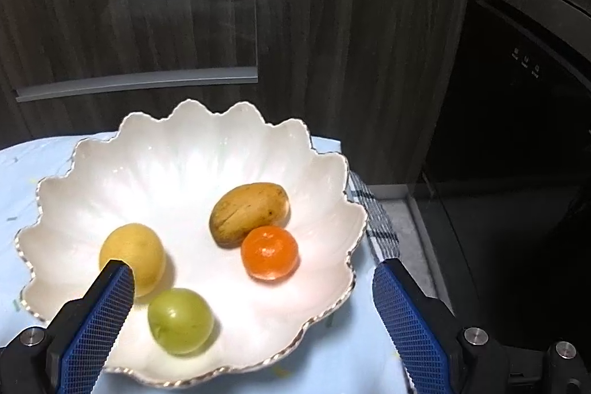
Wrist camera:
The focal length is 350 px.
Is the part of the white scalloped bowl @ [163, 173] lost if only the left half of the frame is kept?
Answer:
no
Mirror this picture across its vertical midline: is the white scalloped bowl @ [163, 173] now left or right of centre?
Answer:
right
